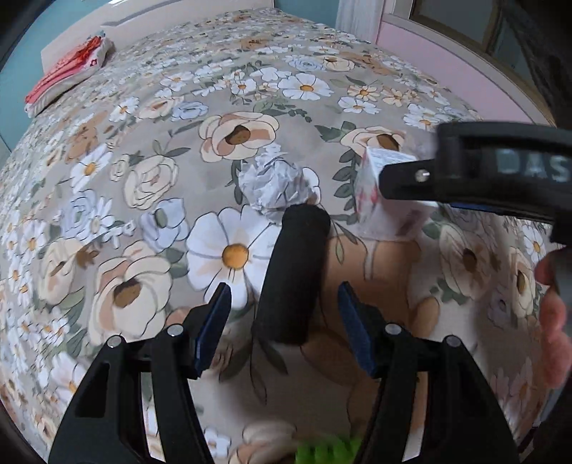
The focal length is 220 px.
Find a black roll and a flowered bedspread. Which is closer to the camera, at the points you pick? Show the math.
Black roll: pixel (292, 281), depth ≈ 12.0 cm
Flowered bedspread: pixel (126, 218), depth ≈ 16.1 cm
Compare the depths: 12.0 < 16.1
Closer: black roll
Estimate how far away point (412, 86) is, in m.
0.31
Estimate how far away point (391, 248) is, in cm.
15.1
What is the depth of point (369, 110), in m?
0.24
